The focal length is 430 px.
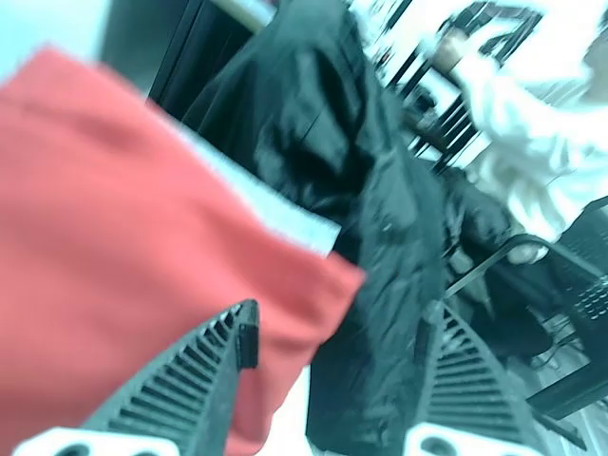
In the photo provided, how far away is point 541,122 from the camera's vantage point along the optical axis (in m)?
1.113

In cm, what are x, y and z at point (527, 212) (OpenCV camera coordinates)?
(67.6, -5.0, 134.0)

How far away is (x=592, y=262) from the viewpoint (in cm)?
147.4

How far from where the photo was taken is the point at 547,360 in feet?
6.660

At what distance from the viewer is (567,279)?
1488 millimetres

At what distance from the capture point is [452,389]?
0.091 meters

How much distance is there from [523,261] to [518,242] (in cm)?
8.9

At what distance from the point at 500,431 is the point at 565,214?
140.7 centimetres

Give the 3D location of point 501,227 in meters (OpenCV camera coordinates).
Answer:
(0.613, -0.002, 1.385)

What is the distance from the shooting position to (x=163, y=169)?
16.7 centimetres

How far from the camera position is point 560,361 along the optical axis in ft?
6.820

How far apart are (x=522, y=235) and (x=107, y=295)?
1.402 m

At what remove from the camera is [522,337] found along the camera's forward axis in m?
1.618

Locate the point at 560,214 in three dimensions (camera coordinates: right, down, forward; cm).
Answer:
(74.6, -4.2, 128.9)

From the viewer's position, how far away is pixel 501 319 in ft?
5.482
